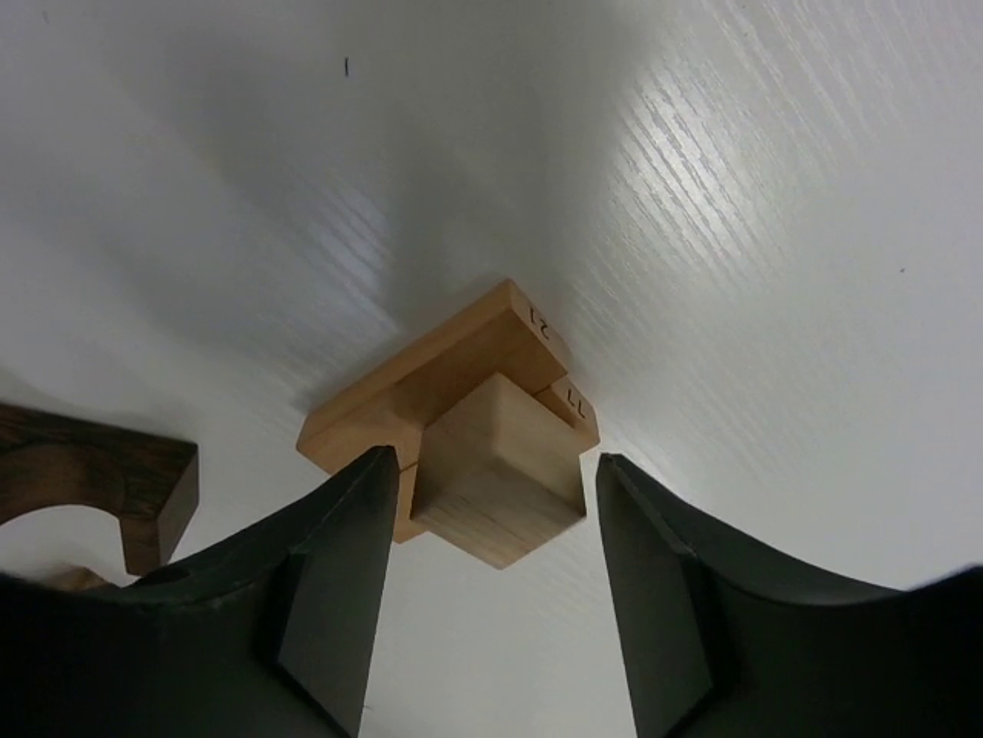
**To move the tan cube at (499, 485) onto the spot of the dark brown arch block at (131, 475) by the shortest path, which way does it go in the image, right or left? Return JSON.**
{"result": "left"}

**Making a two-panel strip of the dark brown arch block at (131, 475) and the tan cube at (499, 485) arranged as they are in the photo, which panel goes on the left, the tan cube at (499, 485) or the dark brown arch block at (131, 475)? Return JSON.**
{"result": "the dark brown arch block"}

